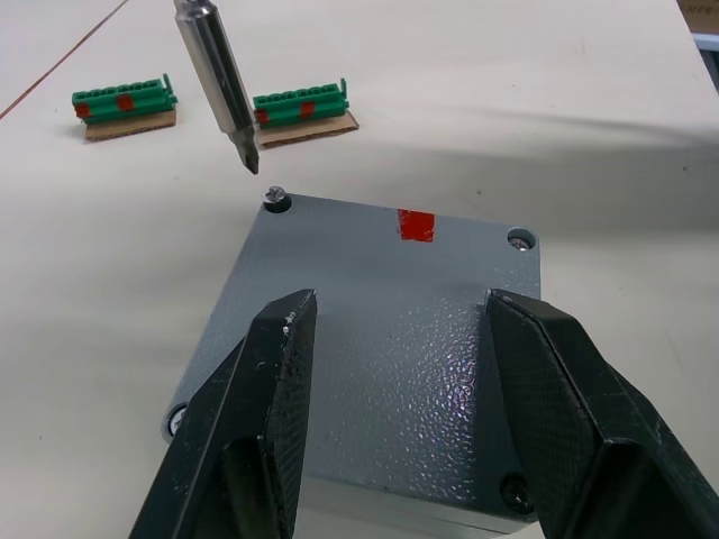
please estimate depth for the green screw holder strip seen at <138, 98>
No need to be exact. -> around 9 inches
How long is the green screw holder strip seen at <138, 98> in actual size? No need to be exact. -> around 2 inches
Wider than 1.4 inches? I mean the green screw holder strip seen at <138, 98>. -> no
